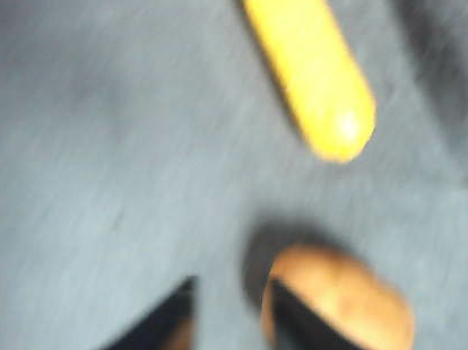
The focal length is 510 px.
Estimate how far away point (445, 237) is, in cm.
34.3
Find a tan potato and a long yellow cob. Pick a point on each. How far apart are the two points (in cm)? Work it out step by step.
Tan potato: at (338, 287), depth ≈ 25.4 cm
Long yellow cob: at (326, 87), depth ≈ 27.2 cm
Gap in the image plane ≈ 10.3 cm
Depth gap = 27.2 - 25.4 = 1.8 cm
Distance = sqrt(gap in the image plane^2 + depth gap^2) = sqrt(10.3^2 + 1.8^2) = 10.5 cm
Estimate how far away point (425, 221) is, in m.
0.338
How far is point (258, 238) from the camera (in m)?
0.296
